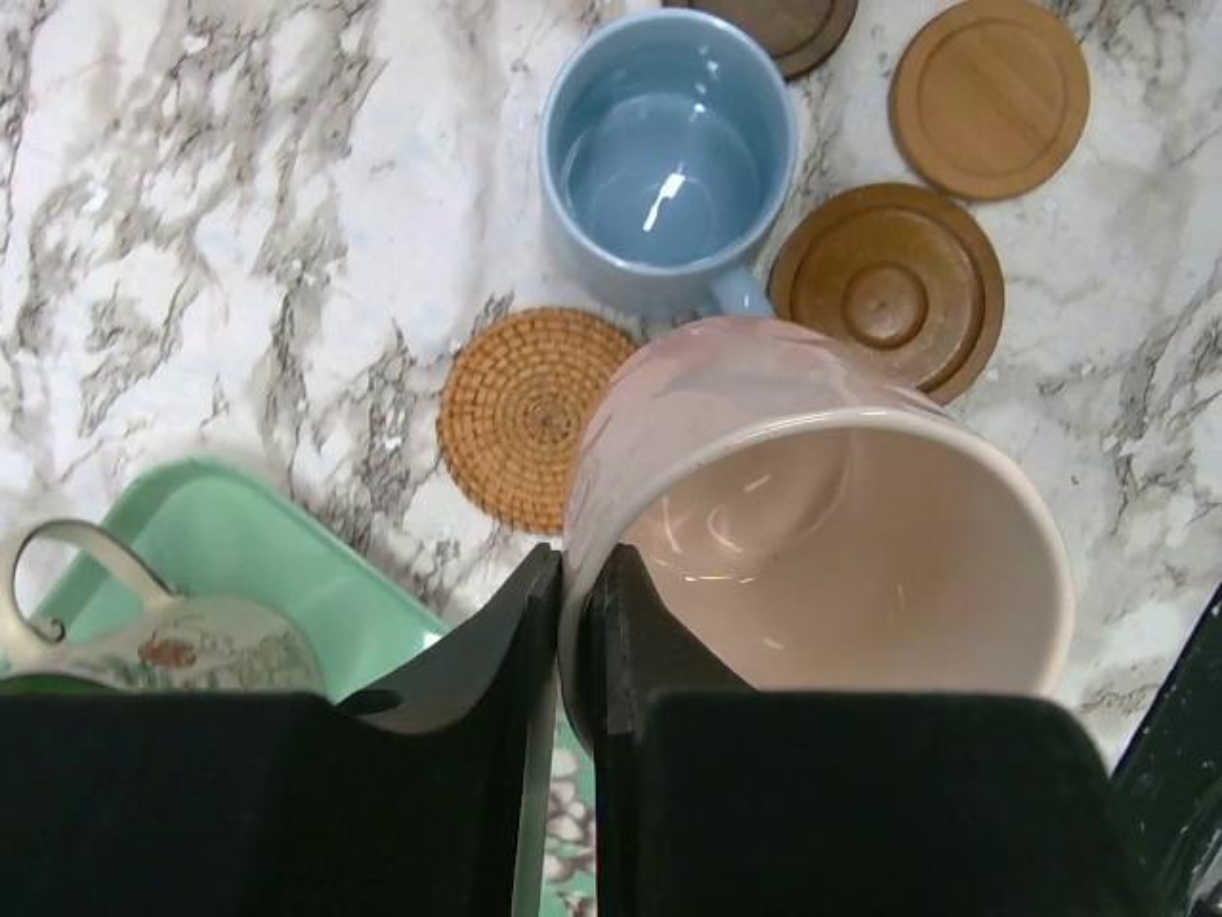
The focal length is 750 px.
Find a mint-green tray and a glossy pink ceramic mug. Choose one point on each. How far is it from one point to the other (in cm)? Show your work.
Mint-green tray: at (205, 524), depth: about 36.1 cm
Glossy pink ceramic mug: at (837, 535), depth: about 19.2 cm
Gap in the image plane: about 25.7 cm
Depth gap = 36.1 - 19.2 = 16.9 cm
Straight-line distance = sqrt(gap in the image plane^2 + depth gap^2) = sqrt(25.7^2 + 16.9^2) = 30.8 cm
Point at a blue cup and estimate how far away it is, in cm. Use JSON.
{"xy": [669, 138], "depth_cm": 33.3}
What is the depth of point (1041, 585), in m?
0.127
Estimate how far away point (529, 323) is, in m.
0.350
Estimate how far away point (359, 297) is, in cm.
35.4
